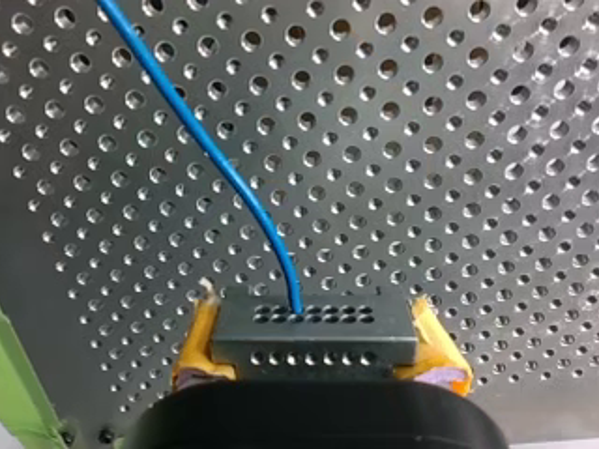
Query: What's the camera depth reading for point (534, 260), in centimeters?
Result: 31.6 cm
Query: Which one is closer to the lens, the perforated table at (510, 141) or point (556, 360), in this image?
Result: the perforated table at (510, 141)
Query: Checking: how far is point (560, 382) from my camera right now, in centimeters?
Result: 36.6 cm
Query: Which of point (487, 272) and point (34, 373) is the camera farther from?
Result: point (34, 373)
Query: Measure how far the perforated table at (510, 141) and point (556, 360) are from each other. Report lengths in centimeters.
Result: 16.0 cm
